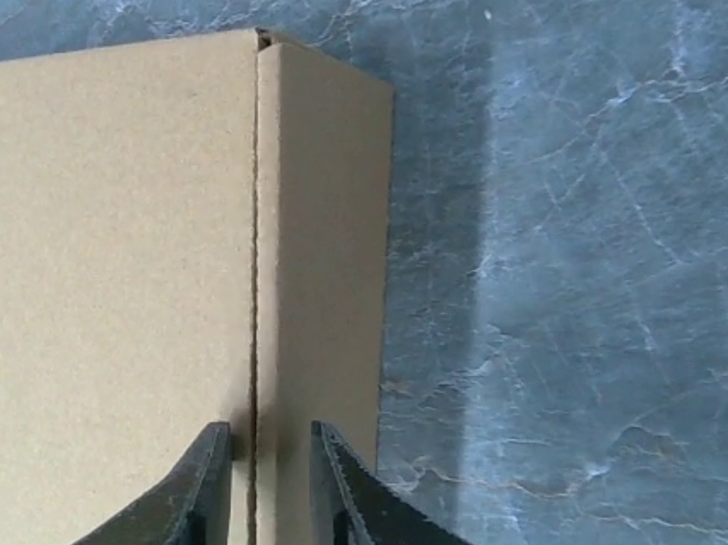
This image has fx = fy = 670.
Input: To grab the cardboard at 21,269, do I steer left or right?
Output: Left, judging by the image.
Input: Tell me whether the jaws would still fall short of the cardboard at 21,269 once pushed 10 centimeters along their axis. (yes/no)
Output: no
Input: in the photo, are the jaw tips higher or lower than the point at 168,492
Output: In the photo, the jaw tips appear higher than the point at 168,492.
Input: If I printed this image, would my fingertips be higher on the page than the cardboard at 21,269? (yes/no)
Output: No.
